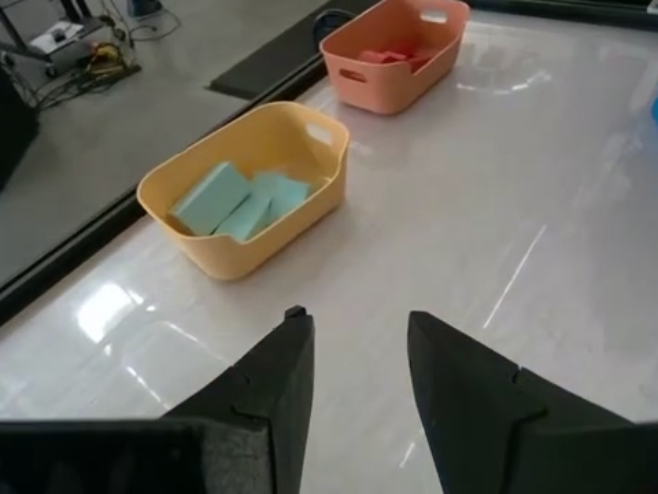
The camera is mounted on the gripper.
Prompt: my fingertips and the yellow bin at column 239, row 192: how far apart?
A) 272 millimetres
B) 406 millimetres
Response: A)

